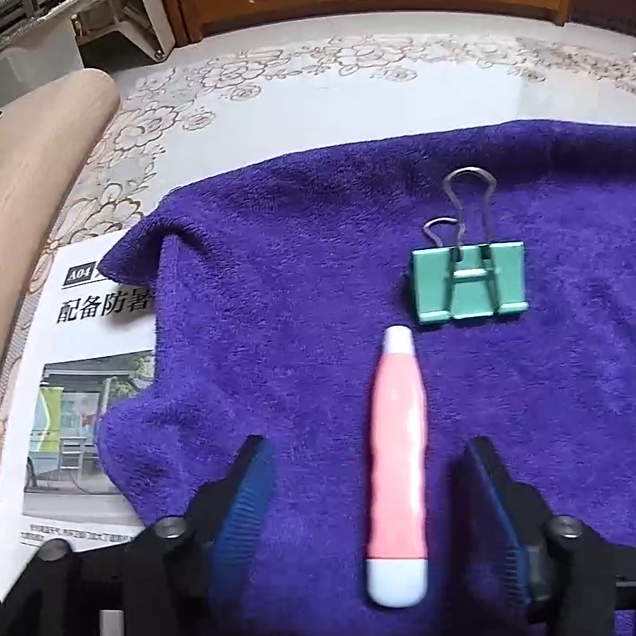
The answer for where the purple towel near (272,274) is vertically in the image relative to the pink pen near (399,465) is up.
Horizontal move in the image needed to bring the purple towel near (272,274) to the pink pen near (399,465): right.
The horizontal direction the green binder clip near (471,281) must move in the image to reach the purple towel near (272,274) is left.
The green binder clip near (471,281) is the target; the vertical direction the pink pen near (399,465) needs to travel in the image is up.
